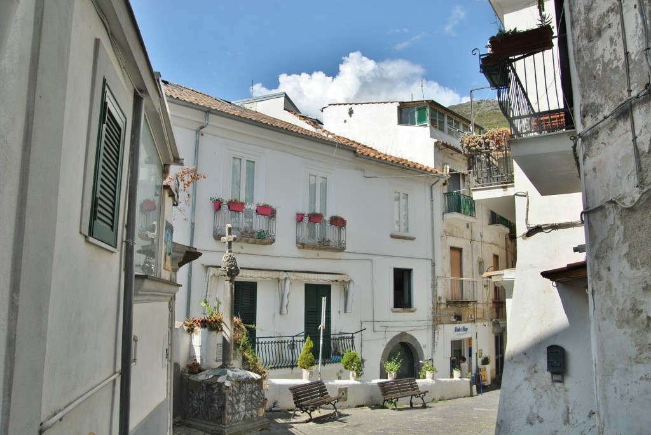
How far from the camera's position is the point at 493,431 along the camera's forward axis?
11.8 metres

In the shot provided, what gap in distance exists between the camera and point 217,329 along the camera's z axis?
12062 millimetres

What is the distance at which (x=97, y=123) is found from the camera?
12.2 ft

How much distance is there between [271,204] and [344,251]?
3.46 m

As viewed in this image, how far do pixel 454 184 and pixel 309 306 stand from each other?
33.4 ft

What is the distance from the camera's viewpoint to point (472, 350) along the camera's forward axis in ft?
78.5

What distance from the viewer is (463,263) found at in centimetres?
2408

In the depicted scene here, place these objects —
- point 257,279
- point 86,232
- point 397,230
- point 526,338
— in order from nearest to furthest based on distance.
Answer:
point 86,232 → point 526,338 → point 257,279 → point 397,230

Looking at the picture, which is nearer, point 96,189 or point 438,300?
point 96,189

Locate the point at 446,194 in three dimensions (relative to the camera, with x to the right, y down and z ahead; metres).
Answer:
(5.23, -0.99, 23.20)

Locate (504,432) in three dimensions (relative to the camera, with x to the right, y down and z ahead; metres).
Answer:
(2.96, 3.56, 8.88)

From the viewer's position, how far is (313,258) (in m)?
18.1

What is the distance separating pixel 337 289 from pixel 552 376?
35.0ft

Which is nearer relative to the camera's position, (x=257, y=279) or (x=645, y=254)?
(x=645, y=254)

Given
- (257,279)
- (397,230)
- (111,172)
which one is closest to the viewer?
(111,172)

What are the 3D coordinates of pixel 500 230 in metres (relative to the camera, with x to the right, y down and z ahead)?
(8.89, 0.65, 27.38)

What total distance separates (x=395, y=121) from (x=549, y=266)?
15960mm

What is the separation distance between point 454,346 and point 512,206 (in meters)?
13.0

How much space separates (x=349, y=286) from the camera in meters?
18.9

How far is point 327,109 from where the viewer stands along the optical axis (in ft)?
87.1

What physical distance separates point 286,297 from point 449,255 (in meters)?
9.18

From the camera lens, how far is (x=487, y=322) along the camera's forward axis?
2528 centimetres

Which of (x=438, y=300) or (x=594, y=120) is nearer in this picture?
(x=594, y=120)
